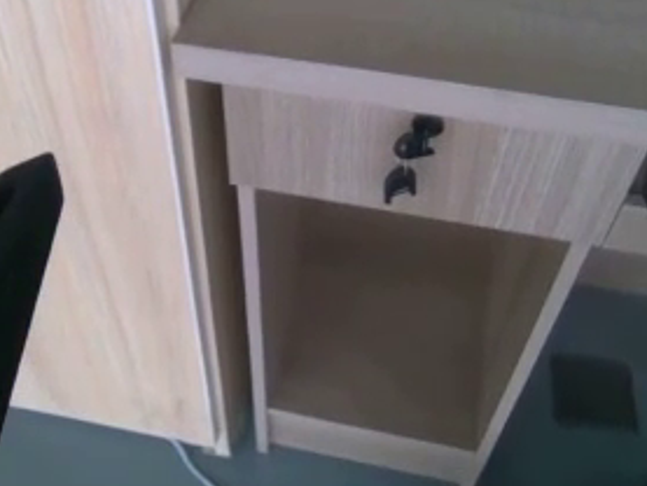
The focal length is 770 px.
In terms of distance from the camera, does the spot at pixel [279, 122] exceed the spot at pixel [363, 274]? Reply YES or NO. NO
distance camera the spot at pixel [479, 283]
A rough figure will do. roughly 111 centimeters
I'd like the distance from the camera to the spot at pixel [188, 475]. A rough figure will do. roughly 106 centimeters
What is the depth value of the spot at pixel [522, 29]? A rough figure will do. roughly 53 centimeters
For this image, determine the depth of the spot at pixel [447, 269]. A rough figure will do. roughly 112 centimeters
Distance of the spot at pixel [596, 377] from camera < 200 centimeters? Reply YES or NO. YES
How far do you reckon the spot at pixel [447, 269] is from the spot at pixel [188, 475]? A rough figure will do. roughly 47 centimeters
